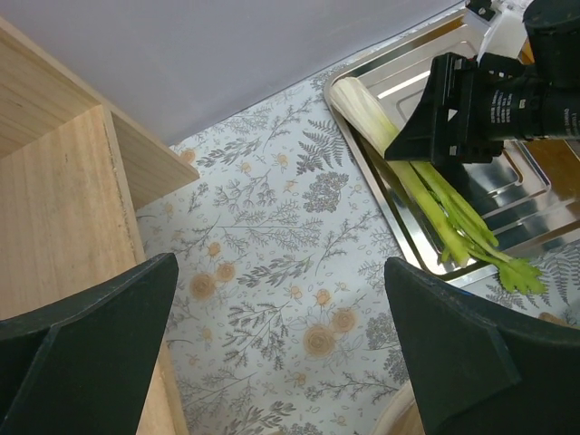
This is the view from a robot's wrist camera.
Q: Teleop check — nudging the hand 520 mm forward, would it still be short of the steel tray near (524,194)?
A: No.
Q: Tell me whether the jaws would still fall short of the leek once pushed 300 mm along their axis.
A: No.
Q: left or right of the jaws: the leek
Tell me briefly.
A: Right.
Q: To get my fingers lined up with the steel tray, which way and how far do I move sideways? Tell me briefly.
A: Roughly 297 mm right for the steel tray.
